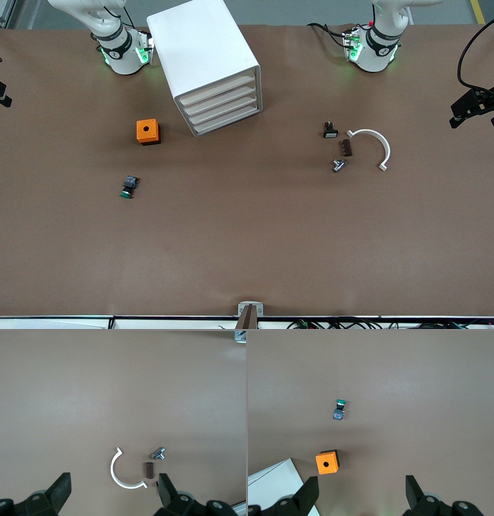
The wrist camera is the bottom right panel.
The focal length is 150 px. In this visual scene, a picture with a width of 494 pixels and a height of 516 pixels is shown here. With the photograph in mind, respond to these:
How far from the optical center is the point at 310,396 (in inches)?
24.35

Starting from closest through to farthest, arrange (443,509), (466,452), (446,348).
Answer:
(443,509) → (446,348) → (466,452)

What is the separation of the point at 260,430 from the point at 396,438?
1.940ft

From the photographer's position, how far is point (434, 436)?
2.074ft

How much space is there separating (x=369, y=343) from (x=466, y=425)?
1.716 ft

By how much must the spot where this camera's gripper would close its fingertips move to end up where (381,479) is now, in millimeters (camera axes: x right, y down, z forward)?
(54, 188, 500)

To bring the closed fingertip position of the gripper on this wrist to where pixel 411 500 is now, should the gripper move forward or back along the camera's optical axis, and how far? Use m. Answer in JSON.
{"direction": "back", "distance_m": 0.033}

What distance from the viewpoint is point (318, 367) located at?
0.601m

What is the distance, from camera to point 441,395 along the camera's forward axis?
60.7cm

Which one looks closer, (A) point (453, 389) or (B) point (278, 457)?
(A) point (453, 389)

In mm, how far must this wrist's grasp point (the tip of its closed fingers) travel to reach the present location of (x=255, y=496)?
442

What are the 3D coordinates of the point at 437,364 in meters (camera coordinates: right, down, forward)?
(0.263, -0.238, 0.590)

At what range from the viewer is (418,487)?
122 mm

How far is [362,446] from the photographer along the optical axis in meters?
0.645

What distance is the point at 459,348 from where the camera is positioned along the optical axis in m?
0.580

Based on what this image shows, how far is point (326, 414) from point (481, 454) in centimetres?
69.3

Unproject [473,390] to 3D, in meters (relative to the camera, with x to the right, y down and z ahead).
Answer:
(0.417, -0.137, 0.602)

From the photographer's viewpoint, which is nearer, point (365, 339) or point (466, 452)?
point (365, 339)

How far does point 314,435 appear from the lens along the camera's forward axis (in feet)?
2.103

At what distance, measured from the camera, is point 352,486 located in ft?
2.202

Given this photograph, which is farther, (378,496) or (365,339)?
(378,496)

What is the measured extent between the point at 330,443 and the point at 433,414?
0.454 m

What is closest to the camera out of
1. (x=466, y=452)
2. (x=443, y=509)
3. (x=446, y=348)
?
(x=443, y=509)

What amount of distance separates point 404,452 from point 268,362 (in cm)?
67.7

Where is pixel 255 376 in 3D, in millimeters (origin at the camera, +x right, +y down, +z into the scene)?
(-482, -194, 610)

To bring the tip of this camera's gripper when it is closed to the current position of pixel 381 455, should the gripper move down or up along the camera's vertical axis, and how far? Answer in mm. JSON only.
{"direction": "down", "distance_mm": 77}

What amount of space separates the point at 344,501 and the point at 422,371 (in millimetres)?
664
